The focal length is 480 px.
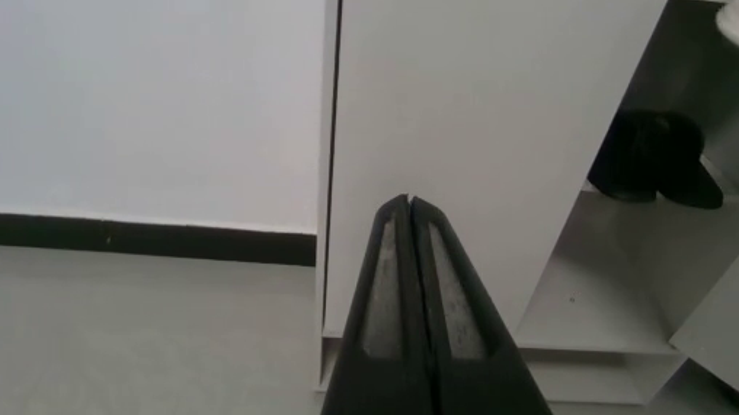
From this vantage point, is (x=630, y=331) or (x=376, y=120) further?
(x=630, y=331)

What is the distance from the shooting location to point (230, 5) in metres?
0.516

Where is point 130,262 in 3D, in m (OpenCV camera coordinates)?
(-0.353, 0.082, 0.697)

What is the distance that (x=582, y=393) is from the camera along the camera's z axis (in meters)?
0.593

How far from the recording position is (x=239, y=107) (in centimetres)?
58.2

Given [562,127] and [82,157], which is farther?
[82,157]

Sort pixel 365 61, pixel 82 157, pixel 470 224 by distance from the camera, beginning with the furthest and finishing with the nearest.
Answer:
pixel 82 157 → pixel 470 224 → pixel 365 61

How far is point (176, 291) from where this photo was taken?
0.664 metres

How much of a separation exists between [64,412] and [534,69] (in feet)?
1.944

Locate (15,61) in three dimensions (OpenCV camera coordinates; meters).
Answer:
(-0.404, -0.166, 0.548)

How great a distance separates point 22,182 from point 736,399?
1.005 meters

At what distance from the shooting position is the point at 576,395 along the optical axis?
23.32 inches

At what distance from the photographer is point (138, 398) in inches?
21.32

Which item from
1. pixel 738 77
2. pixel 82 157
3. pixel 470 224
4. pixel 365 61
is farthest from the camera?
pixel 82 157

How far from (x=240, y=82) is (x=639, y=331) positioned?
55.0cm

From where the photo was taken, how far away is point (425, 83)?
32.2 cm

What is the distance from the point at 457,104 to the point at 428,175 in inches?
2.36

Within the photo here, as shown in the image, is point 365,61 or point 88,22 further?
point 88,22

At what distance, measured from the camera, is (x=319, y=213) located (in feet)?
1.244

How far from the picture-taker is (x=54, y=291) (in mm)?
646

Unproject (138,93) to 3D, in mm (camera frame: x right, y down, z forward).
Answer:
(-274, -135, 570)

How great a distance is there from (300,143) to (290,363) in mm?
280

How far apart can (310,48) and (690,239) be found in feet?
1.571
